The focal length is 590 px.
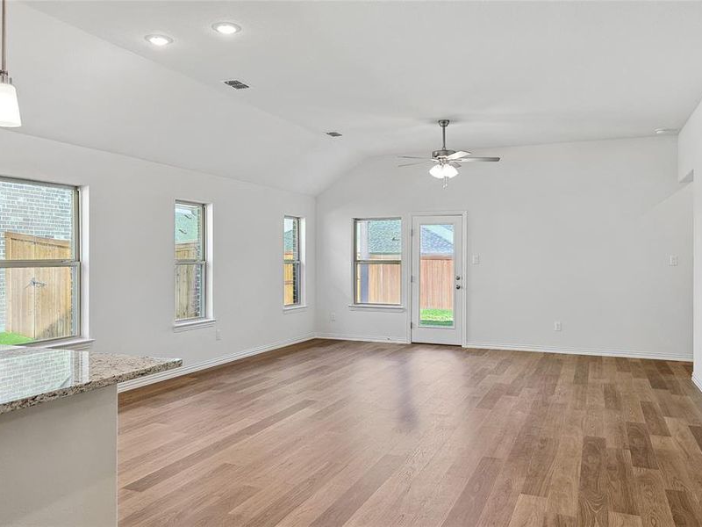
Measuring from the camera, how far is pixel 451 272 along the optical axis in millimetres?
8693

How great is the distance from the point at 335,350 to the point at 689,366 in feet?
14.5

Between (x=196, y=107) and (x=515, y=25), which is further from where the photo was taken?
(x=196, y=107)

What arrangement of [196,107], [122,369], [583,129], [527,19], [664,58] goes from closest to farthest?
1. [122,369]
2. [527,19]
3. [664,58]
4. [196,107]
5. [583,129]

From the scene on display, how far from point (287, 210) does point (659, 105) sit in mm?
4926

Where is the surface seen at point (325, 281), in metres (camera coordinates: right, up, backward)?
(-0.42, -0.29, -9.42)

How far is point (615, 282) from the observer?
7818mm

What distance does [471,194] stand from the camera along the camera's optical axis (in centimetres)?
853

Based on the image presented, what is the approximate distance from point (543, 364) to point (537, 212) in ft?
7.06

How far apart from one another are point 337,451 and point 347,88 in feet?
10.3

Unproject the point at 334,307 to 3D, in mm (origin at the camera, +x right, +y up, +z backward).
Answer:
(-261, -708, -9379)

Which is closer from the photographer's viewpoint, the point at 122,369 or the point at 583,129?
the point at 122,369

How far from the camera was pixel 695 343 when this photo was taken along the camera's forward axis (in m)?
6.27

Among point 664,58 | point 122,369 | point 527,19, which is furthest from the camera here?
point 664,58

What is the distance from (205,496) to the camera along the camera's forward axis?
10.4ft

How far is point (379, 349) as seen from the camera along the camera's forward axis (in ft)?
27.6

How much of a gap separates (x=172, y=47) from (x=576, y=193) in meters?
5.75

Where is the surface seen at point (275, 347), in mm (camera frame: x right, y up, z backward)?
(-1072, -1196, -8360)

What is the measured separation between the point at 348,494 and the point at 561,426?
2105 mm

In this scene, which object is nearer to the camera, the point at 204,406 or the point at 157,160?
the point at 204,406

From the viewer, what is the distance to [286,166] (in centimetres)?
786

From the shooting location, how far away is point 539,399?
5.45m

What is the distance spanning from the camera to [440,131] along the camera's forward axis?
23.8 ft
